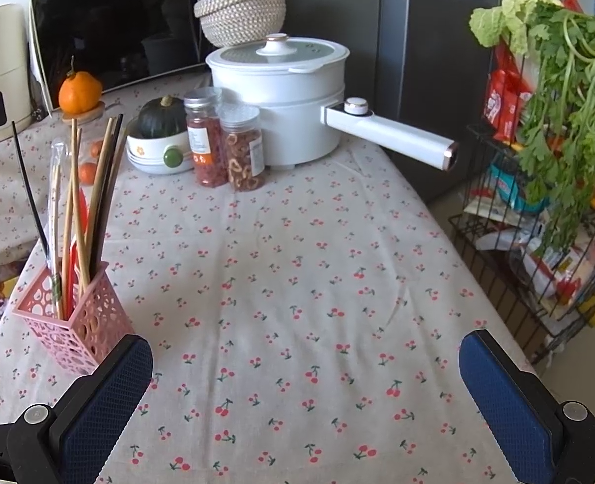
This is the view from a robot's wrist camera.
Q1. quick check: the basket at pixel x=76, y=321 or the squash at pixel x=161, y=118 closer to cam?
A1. basket

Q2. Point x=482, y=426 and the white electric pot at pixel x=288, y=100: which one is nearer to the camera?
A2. point x=482, y=426

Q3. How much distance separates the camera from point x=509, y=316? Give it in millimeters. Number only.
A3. 517

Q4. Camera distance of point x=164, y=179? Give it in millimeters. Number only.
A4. 570

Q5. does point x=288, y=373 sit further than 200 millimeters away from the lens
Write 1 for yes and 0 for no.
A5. 1

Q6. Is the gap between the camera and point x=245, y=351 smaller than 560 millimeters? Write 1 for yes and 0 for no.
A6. 1

